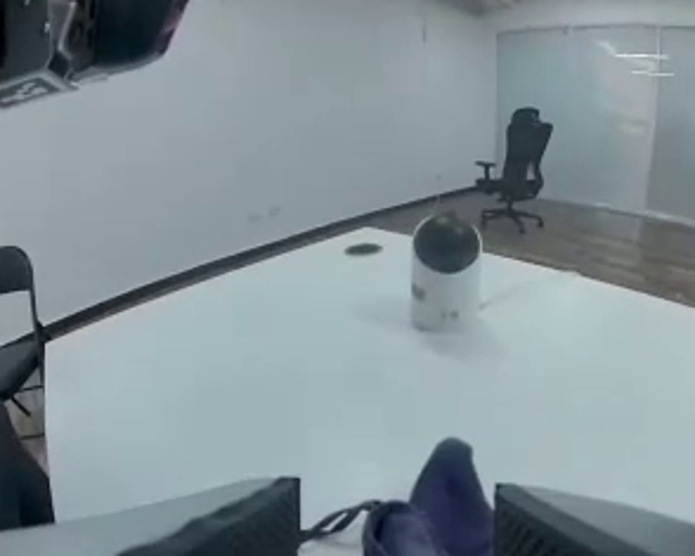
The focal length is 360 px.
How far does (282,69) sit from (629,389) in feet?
10.567

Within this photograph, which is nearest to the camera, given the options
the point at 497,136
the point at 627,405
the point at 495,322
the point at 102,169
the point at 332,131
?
the point at 627,405

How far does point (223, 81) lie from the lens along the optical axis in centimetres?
253.7

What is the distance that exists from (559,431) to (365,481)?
0.144 meters

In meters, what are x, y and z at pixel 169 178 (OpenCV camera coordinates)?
(-1.295, -0.727, 2.482)

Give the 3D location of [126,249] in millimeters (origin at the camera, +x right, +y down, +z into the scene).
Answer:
(-1578, -222, 2401)

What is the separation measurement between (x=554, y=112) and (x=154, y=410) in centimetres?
496.4

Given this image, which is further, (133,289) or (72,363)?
(133,289)

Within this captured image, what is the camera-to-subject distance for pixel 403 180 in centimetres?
389.2

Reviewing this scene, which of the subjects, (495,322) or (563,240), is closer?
(495,322)

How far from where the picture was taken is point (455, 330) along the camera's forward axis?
345mm

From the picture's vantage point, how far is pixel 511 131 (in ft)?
9.009

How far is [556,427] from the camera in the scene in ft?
0.720

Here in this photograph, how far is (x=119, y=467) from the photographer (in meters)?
0.230

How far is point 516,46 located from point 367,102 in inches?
94.18

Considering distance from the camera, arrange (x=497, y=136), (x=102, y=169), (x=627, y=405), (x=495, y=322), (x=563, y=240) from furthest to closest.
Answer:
1. (x=497, y=136)
2. (x=563, y=240)
3. (x=102, y=169)
4. (x=495, y=322)
5. (x=627, y=405)

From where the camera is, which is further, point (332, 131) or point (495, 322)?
point (332, 131)

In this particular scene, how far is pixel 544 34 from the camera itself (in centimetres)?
360.3

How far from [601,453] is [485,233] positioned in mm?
3092

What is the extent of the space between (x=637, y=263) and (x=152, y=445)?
298.7 cm

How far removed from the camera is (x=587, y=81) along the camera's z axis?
11.204 feet

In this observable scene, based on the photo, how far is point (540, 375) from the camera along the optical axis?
27.3 centimetres

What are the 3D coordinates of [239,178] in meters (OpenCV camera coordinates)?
(-0.860, -0.793, 2.811)
